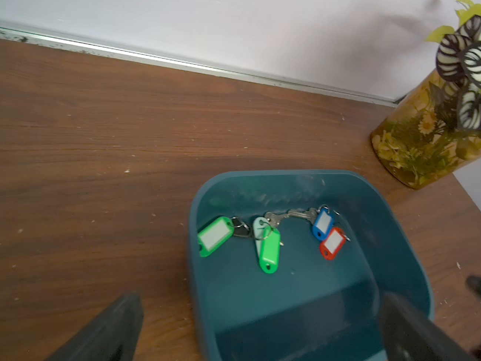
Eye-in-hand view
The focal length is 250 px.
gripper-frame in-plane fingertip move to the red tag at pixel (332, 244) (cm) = 10 to the right and 15 down
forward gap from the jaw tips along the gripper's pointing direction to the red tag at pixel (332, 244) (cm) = 17
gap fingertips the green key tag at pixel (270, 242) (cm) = 18
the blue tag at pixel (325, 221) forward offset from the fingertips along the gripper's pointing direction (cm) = 19
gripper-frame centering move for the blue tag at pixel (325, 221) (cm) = 9 to the right and 13 down
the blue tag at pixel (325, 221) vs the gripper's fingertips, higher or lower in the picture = higher
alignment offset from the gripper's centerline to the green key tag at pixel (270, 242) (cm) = 2 to the right and 12 down
